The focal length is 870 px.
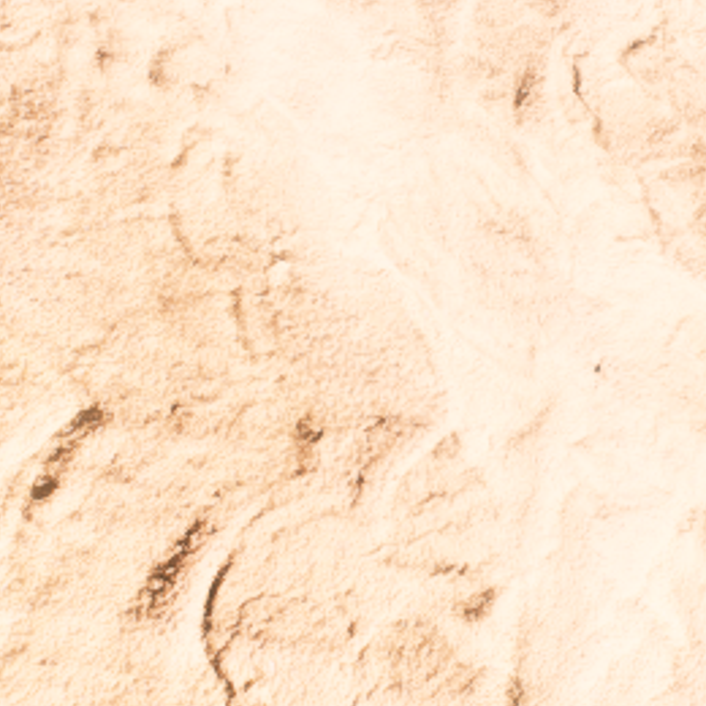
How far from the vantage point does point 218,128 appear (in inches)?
61.9

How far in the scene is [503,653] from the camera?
1270 millimetres

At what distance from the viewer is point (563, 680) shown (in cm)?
129

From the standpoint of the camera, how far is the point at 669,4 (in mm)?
1821

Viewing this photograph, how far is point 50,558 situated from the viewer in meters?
1.27

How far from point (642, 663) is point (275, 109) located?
3.69 ft

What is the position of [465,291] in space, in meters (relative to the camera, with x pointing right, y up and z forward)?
(0.20, 0.11, 1.51)

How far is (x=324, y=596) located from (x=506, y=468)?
337 mm

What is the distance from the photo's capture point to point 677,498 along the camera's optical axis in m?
1.39

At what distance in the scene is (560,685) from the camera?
128 centimetres

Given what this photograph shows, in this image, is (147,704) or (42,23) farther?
(42,23)

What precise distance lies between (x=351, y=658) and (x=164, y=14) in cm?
117

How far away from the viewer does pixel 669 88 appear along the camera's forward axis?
175cm

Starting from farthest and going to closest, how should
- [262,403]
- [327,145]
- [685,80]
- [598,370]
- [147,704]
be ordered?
1. [685,80]
2. [327,145]
3. [598,370]
4. [262,403]
5. [147,704]

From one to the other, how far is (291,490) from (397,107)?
2.47ft

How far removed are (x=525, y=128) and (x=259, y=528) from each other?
36.0 inches

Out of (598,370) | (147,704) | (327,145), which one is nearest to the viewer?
(147,704)

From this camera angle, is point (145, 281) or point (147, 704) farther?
point (145, 281)

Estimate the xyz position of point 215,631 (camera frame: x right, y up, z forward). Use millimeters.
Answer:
(-175, -377, 1263)

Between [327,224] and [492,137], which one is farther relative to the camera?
[492,137]

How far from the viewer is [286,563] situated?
130 centimetres

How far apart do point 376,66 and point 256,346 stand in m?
0.62

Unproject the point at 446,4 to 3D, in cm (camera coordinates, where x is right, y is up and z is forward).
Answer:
(20, 73, 178)
